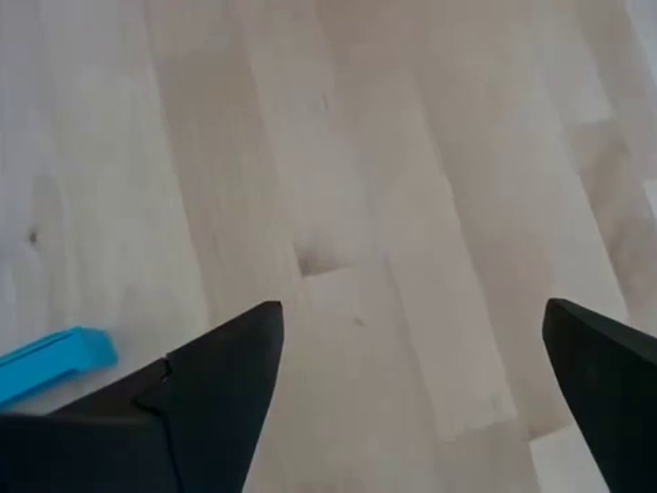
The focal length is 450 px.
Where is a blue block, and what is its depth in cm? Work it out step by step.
Position in the image: (75, 351)
Edges: (16, 351), (32, 393)
Span in pixels = √((32 − 16)² + (393 − 351)²) = 45 px
Actual span ≈ 1.6 cm
Depth = focal length × actual span ÷ span in pixels = 450 × 1.6 ÷ 45 = 16.0 cm
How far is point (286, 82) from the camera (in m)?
0.244
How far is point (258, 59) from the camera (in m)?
0.243
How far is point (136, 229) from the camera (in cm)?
20.8
